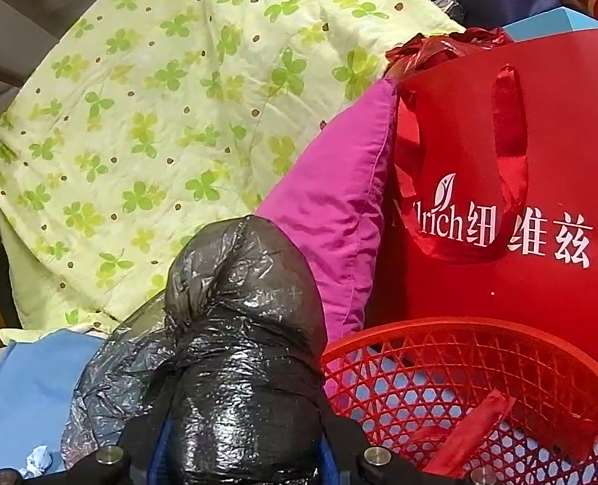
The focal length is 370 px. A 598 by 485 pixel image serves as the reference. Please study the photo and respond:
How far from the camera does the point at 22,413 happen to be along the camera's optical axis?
50.3cm

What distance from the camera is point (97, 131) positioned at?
974mm

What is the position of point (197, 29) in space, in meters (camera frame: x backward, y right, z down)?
(-0.991, -0.287, -0.689)

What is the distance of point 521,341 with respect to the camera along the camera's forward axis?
0.711 feet

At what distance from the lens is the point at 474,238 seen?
0.991ft

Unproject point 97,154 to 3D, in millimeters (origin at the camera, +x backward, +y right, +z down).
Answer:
(-978, -600, -291)

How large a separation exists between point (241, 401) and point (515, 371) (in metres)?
0.224

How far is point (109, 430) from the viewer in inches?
4.03

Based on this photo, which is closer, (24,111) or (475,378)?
(475,378)

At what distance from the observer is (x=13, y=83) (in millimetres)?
2873

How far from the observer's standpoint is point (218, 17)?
81.9 cm

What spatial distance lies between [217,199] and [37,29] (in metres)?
3.009

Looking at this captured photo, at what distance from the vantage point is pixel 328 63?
25.31 inches

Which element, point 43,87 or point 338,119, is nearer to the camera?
point 338,119

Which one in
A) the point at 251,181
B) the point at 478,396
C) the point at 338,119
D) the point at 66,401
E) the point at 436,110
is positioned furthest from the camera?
the point at 251,181

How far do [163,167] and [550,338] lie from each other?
1030 mm

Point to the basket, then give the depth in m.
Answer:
(500,339), 0.230 m

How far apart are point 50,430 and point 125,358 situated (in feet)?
1.740
